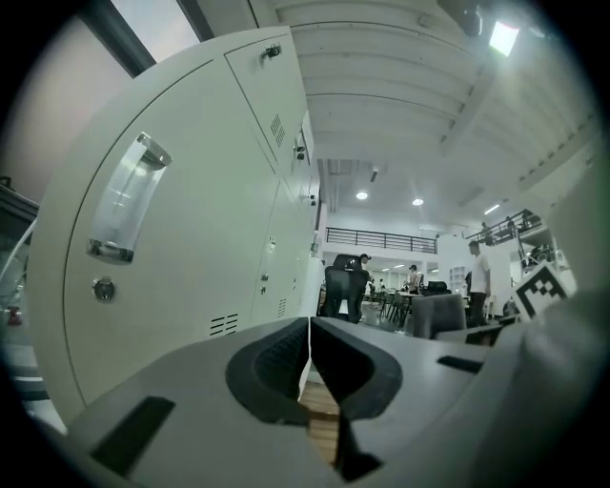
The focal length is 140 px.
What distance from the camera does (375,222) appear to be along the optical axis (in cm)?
511.2

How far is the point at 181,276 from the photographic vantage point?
0.428ft

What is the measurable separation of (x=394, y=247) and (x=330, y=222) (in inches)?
102.79

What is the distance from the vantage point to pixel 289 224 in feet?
1.543

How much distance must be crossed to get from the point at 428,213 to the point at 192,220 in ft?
20.592

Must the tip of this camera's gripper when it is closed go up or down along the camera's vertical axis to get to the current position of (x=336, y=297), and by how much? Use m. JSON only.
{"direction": "down", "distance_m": 0.574}

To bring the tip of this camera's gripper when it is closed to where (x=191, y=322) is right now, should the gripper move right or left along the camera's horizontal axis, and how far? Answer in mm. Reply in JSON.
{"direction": "left", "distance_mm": 154}

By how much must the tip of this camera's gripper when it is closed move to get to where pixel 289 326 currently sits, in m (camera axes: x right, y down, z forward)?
(-0.020, 0.003, -0.020)

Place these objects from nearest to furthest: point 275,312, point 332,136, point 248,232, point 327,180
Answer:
1. point 248,232
2. point 275,312
3. point 332,136
4. point 327,180

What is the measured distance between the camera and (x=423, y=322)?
6.69 inches

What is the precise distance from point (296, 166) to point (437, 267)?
6.029 m

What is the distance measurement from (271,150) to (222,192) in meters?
0.184

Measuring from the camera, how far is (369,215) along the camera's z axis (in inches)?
205.54

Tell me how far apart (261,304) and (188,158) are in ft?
1.049

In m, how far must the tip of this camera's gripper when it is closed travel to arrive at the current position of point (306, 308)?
0.902

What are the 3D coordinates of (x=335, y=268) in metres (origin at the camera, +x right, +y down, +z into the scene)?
(0.337, 0.281, 1.653)

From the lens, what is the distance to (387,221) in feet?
16.507

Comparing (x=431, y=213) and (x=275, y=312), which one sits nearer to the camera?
(x=275, y=312)

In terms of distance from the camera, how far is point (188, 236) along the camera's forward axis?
0.137 meters

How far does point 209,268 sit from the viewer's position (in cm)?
17.2

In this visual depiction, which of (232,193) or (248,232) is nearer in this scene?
(232,193)

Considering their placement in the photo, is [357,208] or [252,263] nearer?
[252,263]

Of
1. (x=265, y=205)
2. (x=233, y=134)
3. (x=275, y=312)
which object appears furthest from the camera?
(x=275, y=312)

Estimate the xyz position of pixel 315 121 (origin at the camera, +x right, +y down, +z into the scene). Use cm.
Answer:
(11.9, -151.1, 144.4)

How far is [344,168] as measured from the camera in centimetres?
439.9

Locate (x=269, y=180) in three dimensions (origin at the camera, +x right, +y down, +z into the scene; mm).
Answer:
(-85, -146, 307)

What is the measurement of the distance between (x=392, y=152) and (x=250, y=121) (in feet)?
6.350
